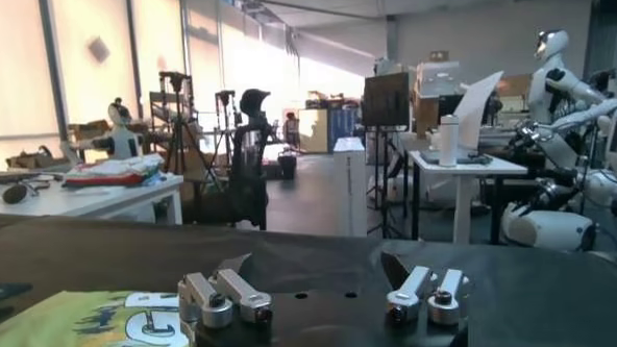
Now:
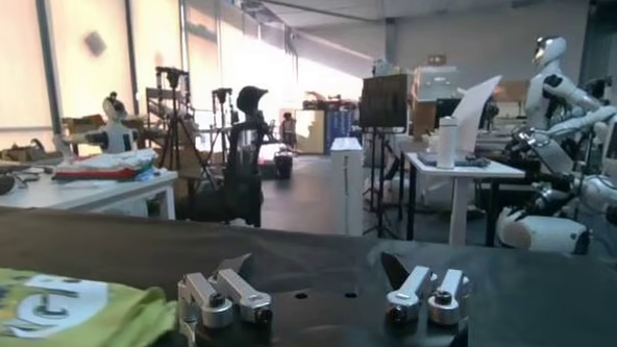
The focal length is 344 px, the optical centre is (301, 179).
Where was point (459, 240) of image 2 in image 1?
[463, 237]
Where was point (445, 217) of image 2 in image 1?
[450, 214]
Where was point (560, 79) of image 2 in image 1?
[562, 73]
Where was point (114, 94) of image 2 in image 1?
[118, 100]
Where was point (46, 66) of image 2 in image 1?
[51, 73]
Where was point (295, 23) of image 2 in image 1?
[296, 23]
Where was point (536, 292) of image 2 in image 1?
[533, 289]
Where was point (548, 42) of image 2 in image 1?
[550, 35]
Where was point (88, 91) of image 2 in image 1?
[92, 96]
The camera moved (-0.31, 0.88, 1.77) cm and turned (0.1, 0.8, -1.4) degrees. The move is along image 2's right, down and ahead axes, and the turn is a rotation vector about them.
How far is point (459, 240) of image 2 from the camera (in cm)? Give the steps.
Same point in image 1: (463, 237)
Lens distortion: small
Without the rotation = (463, 237) rotated by (-0.1, -0.8, 1.4) degrees = (456, 241)
Disparity in x = 456 - 459 = -3 px, too small to triangulate
Depth ≈ 141.6 cm
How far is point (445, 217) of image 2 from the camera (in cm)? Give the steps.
Same point in image 1: (450, 214)
Lens distortion: small
Without the rotation = (450, 214) rotated by (-0.1, -0.8, 1.4) degrees = (443, 218)
Disparity in x = 443 - 445 = -2 px, too small to triangulate
Depth ≈ 321.8 cm
